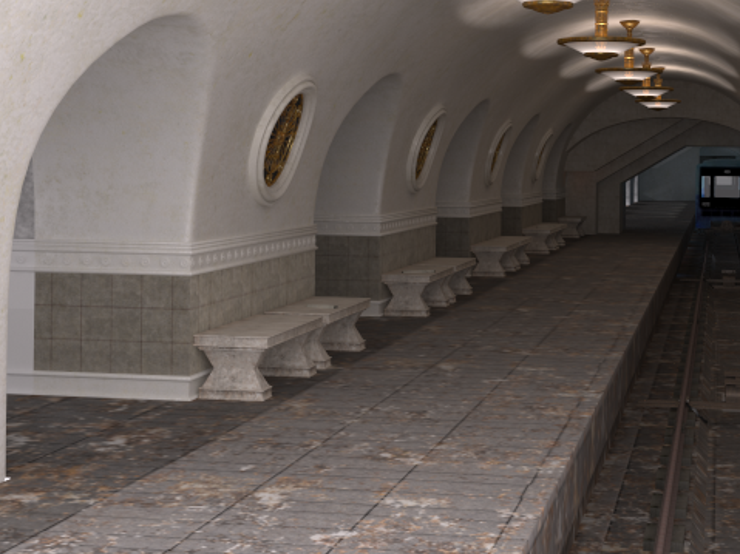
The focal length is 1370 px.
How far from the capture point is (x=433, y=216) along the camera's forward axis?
1965 cm

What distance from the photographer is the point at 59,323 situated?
36.7ft

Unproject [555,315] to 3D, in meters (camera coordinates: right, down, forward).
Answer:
(2.28, 0.48, 16.87)

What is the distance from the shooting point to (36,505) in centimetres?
774

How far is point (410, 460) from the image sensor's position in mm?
8749

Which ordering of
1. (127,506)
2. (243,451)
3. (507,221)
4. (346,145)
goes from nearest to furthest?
(127,506) < (243,451) < (346,145) < (507,221)

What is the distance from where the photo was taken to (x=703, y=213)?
46.4 meters

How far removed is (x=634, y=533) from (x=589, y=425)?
4.20 feet

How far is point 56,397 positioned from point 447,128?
9353mm

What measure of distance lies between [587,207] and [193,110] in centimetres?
2648

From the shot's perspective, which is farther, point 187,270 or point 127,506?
point 187,270

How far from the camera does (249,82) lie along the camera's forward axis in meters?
11.1

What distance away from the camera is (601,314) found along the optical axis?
55.9 ft

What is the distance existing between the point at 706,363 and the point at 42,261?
38.8ft

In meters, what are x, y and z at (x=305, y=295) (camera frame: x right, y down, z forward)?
(-0.64, 0.18, 13.81)

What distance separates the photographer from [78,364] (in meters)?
11.2

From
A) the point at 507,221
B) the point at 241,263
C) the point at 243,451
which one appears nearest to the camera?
the point at 243,451

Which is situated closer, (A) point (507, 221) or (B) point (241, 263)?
(B) point (241, 263)

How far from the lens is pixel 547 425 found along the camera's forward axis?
988 cm

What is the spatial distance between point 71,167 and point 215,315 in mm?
1651

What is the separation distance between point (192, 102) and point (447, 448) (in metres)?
3.35

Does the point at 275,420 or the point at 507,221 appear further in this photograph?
the point at 507,221

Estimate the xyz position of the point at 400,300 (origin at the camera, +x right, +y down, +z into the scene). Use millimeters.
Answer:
(381, 279, 16821)
